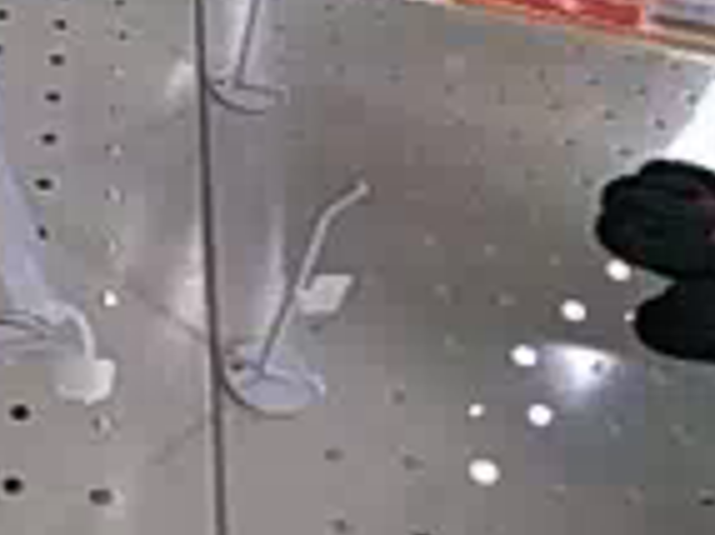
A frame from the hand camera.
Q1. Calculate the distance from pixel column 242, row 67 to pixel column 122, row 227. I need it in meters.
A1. ~0.121 m

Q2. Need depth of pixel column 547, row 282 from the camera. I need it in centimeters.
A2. ~49.0 cm

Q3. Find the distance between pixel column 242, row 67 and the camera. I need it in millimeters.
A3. ~510 mm

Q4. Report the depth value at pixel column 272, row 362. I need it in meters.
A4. ~0.403 m

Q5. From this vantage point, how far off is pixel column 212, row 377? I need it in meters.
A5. ~0.392 m

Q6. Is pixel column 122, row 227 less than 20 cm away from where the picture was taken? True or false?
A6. False

